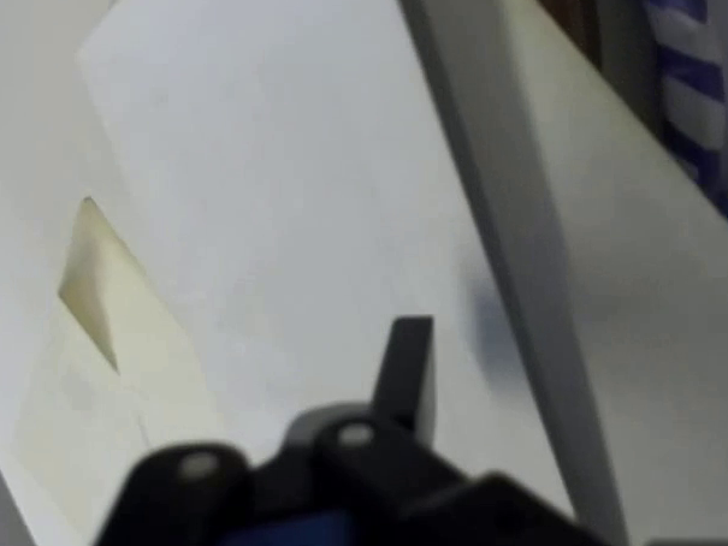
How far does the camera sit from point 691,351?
15.8 cm

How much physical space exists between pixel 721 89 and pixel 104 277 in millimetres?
224

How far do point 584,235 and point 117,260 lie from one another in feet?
0.60

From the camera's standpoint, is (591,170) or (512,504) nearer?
(512,504)

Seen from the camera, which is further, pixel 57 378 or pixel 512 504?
pixel 57 378

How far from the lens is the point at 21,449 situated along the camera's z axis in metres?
0.43

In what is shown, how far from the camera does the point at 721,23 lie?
0.17 m

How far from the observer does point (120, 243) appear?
0.975ft

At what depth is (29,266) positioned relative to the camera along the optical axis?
1.467ft

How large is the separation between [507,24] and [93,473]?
292 mm

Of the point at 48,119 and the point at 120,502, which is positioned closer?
the point at 120,502

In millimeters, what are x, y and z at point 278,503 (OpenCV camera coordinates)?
(-10, 29, 115)

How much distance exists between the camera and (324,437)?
0.12 metres

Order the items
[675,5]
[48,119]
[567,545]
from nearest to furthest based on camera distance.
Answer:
1. [567,545]
2. [675,5]
3. [48,119]

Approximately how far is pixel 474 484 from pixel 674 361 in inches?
3.04

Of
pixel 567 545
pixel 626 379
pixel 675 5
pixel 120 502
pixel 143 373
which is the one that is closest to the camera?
pixel 567 545

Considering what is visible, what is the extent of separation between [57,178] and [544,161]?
0.924 feet

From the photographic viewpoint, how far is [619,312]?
6.39 inches

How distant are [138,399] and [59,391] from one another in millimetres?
59

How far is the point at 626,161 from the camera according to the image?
0.517 feet

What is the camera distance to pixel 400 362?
139mm

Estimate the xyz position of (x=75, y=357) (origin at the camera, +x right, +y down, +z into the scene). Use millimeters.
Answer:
(-106, 31, 352)

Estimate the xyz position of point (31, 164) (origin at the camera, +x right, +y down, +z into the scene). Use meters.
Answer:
(-0.139, -0.047, 0.403)
